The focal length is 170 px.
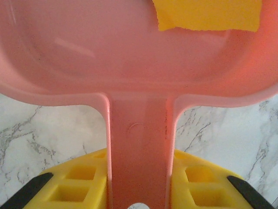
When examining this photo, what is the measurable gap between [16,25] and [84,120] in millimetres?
60

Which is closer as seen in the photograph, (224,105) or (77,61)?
(224,105)

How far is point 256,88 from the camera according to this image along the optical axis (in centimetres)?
6.6

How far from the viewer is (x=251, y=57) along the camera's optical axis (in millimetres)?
82

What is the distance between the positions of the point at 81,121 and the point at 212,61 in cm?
8.4

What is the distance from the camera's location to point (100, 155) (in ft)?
0.28

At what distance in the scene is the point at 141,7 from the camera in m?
0.09

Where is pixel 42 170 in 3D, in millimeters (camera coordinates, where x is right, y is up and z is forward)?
(-66, -46, 116)

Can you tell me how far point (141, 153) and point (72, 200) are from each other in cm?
3.0

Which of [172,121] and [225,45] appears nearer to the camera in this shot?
[172,121]

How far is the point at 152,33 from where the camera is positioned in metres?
0.09

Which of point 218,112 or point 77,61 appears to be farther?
point 218,112

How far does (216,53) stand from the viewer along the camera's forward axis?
0.302 ft

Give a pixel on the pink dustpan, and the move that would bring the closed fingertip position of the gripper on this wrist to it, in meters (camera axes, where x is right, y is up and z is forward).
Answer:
(131, 57), offset (-0.005, 0.055, -0.004)

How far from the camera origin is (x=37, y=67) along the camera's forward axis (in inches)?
3.30

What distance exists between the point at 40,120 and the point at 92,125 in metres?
0.03

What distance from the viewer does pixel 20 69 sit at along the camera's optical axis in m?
0.07

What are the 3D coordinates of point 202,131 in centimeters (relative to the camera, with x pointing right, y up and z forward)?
(4.5, -2.0, 11.9)
